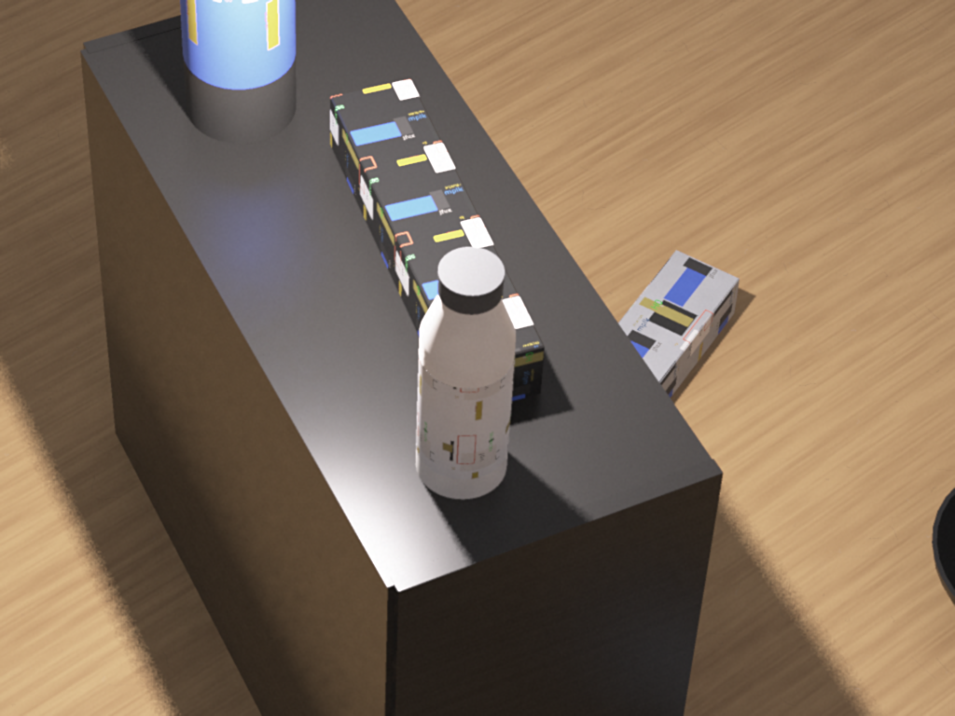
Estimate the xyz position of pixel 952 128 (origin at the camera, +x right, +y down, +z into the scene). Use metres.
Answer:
(0.342, -0.166, 2.013)

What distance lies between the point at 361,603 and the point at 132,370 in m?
0.372

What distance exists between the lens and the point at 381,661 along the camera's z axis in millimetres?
1362

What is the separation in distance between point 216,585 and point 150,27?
13.18 inches

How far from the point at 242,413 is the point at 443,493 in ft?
0.534

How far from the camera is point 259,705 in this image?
1.650m

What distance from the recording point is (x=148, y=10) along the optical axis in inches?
81.26

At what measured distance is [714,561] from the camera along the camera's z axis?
5.718 ft

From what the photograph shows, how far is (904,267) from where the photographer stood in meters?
1.919

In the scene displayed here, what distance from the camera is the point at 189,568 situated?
1.712m

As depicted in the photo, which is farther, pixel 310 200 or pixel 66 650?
pixel 66 650

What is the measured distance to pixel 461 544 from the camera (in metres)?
1.328

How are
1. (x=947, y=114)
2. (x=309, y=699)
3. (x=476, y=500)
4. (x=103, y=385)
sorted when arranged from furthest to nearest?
1. (x=947, y=114)
2. (x=103, y=385)
3. (x=309, y=699)
4. (x=476, y=500)

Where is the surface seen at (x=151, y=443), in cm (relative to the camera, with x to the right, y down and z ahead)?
(-19.8, 5.2, 170.0)

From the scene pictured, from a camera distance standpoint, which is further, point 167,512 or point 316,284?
point 167,512

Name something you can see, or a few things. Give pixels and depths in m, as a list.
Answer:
- box (418, 206): 1.426 m

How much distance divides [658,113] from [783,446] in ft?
1.040

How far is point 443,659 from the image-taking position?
136.8cm
